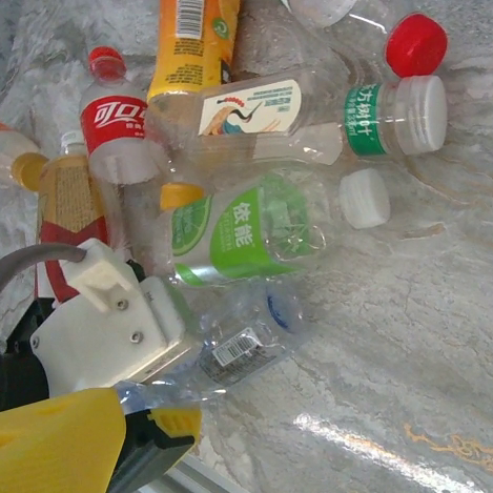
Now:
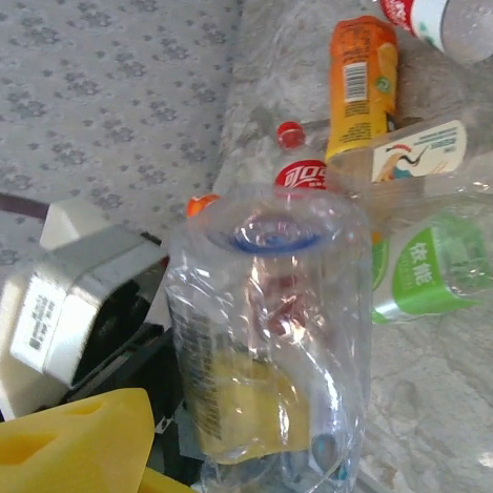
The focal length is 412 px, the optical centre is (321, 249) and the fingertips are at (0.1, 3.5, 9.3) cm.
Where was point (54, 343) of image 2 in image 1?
out of view
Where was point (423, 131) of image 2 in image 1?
[258, 87]
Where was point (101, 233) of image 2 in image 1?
out of view
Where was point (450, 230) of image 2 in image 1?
[276, 193]
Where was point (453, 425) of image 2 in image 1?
[263, 387]
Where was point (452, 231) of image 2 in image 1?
[278, 195]
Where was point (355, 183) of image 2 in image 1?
[180, 132]
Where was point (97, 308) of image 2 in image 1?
out of view
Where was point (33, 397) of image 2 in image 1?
out of view
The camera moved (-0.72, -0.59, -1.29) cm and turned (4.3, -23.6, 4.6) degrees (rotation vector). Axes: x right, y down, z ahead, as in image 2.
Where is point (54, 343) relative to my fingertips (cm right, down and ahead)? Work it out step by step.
Match in image 1: out of view, so can't triangulate
Depth by eye ≈ 12.6 cm
Right of the camera = (x − centre x) × depth / focal length = (54 − 321) × 12.6 / 412 = -8.2 cm
Down from the camera = (y − centre y) × depth / focal length = (343 − 249) × 12.6 / 412 = 2.9 cm
Offset = (right, down, depth) − fingertips = (-8.2, 2.9, 12.6) − (0.1, 3.5, 9.3) = (-8.3, -0.6, 3.3) cm
Between the fingers? no
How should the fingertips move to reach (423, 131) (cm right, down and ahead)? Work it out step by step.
Match in image 1: (258, 87)
Lens distortion: small, but the shift is too small to rely on once the turn is undone
Depth by eye ≈ 26.2 cm
Right of the camera = (x − centre x) × depth / focal length = (423 − 321) × 26.2 / 412 = 6.5 cm
Down from the camera = (y − centre y) × depth / focal length = (131 − 249) × 26.2 / 412 = -7.5 cm
Offset = (right, down, depth) − fingertips = (6.5, -7.5, 26.2) − (0.1, 3.5, 9.3) = (6.4, -11.0, 16.9) cm
Between the fingers? no
